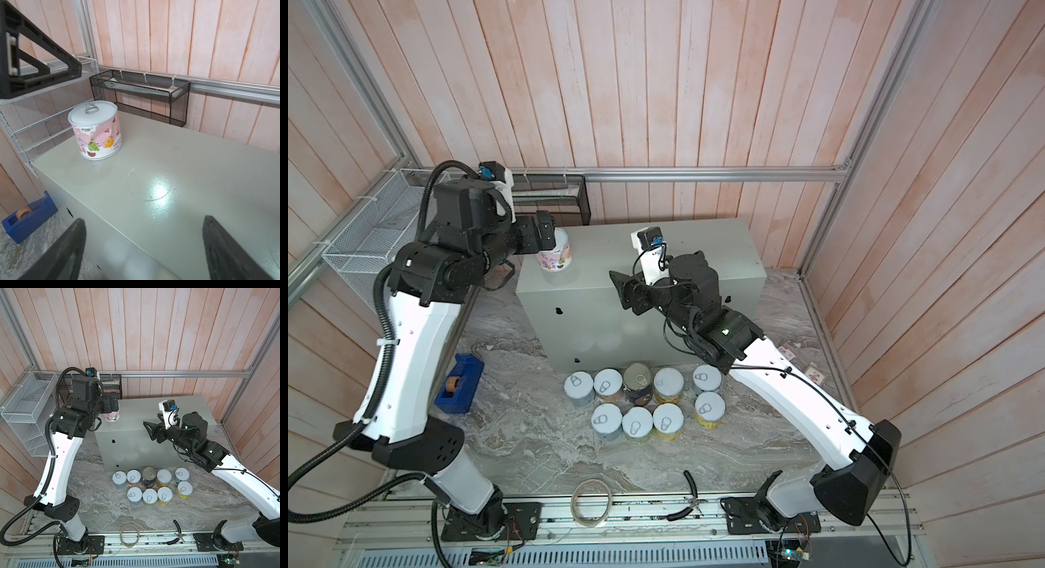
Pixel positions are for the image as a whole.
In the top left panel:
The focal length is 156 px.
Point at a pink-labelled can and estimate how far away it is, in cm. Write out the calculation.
Location: (95, 131)
Endpoints: (75, 136), (119, 123)
Span in the image = sqrt((119 - 75)**2 + (136 - 123)**2) = 46 px
Actual span ~ 6.7 cm
Depth = focal length * actual span / span in the image = 156 * 6.7 / 46 = 22.7 cm
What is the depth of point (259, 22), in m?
0.346
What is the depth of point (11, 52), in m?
0.123
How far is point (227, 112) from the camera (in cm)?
46.6
